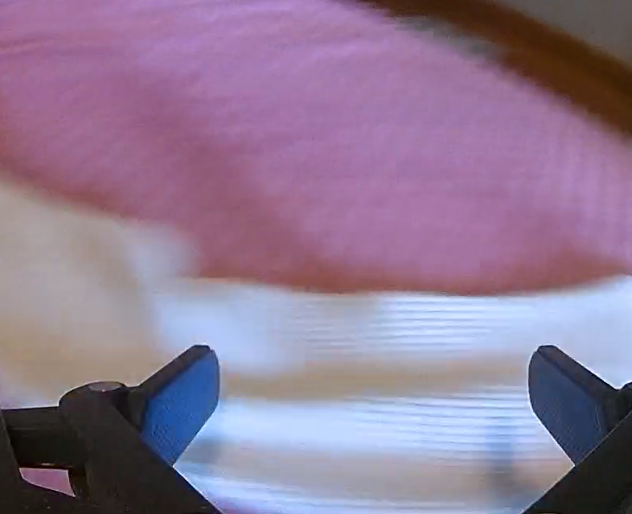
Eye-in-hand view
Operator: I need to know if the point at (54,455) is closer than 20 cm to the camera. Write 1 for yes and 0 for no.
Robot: 1
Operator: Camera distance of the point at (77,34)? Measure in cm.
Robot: Roughly 29.0 cm.
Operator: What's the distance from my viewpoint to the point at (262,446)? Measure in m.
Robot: Roughly 0.151 m.
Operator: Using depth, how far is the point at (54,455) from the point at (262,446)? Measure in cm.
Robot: 7.4 cm or so.
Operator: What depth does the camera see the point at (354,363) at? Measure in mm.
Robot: Depth: 172 mm.
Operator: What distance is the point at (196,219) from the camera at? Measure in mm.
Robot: Estimated at 209 mm.
